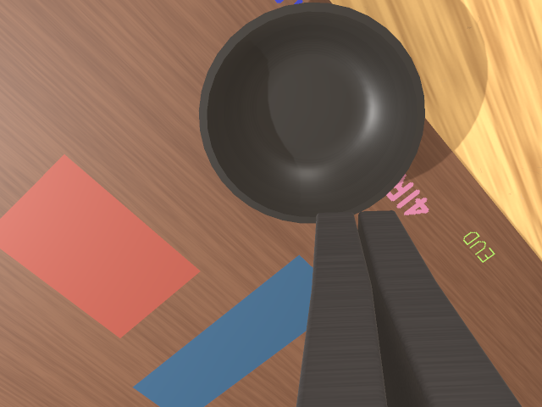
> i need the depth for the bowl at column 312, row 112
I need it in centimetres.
22 centimetres
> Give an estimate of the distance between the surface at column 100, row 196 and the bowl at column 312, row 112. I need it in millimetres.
101 millimetres
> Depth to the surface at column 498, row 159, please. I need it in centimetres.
23 centimetres
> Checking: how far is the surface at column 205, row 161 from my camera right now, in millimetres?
235 millimetres
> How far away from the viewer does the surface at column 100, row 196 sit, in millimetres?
243 millimetres
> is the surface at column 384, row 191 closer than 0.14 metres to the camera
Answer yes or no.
No
